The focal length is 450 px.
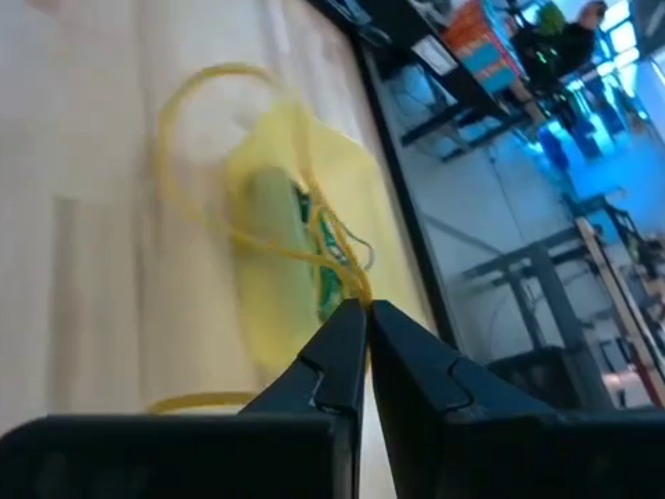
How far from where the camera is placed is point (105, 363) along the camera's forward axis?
21.9cm

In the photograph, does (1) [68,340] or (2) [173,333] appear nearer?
(1) [68,340]

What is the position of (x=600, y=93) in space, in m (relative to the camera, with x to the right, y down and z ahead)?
(2.594, -1.510, 4.314)

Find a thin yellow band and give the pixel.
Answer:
[218,153]

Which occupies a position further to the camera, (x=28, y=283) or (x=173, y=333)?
(x=173, y=333)

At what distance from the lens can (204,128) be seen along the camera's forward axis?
347 mm

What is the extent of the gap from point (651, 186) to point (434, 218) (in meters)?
2.419

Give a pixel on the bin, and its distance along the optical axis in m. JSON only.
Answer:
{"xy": [294, 264], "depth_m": 0.271}

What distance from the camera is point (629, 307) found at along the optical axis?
8.372ft

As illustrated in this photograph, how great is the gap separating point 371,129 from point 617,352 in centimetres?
289.2

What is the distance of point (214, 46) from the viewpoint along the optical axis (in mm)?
402

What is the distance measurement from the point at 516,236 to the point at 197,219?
4.434m

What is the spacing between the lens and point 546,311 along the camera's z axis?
313.8 centimetres

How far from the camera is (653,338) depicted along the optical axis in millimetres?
2558

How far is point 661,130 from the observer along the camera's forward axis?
414.1cm

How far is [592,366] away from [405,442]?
9.767ft

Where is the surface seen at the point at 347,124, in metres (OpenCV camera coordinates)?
(0.018, -0.155, 0.556)

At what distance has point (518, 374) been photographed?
8.340ft

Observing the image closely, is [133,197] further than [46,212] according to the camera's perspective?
Yes
